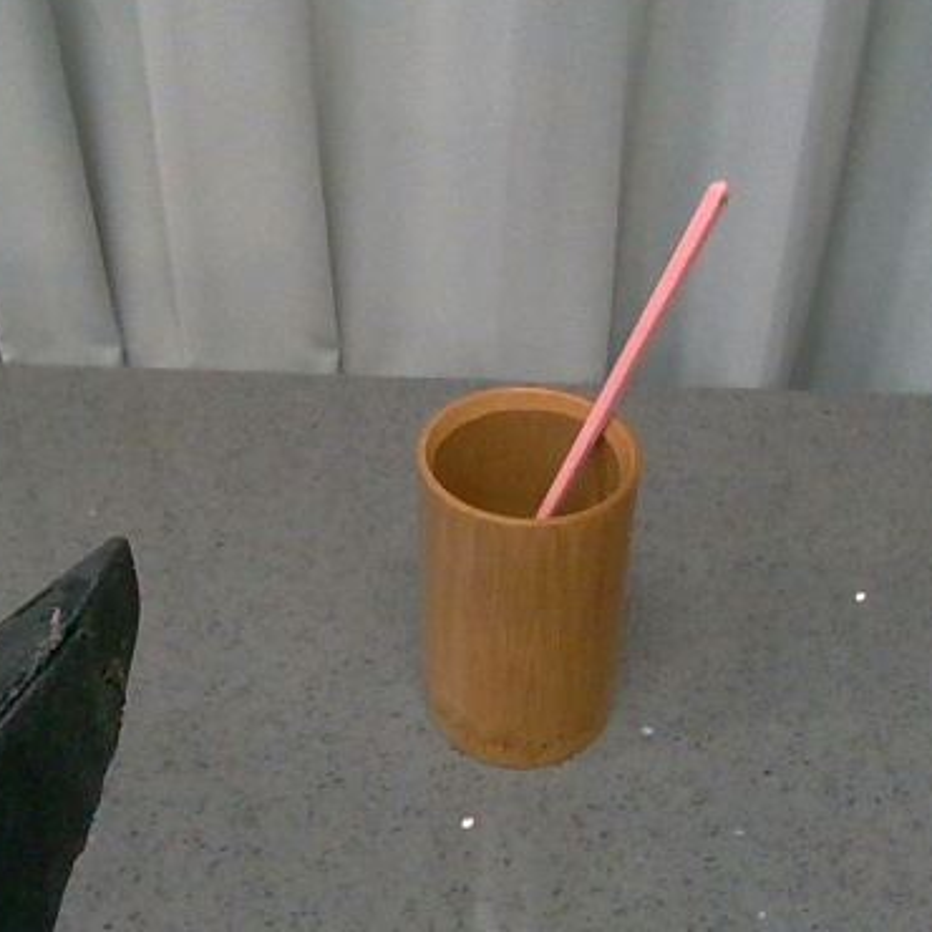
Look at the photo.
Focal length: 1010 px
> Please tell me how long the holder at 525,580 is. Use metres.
0.148 metres
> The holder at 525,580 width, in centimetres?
7.4 centimetres
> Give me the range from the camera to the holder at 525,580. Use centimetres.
34.4 centimetres
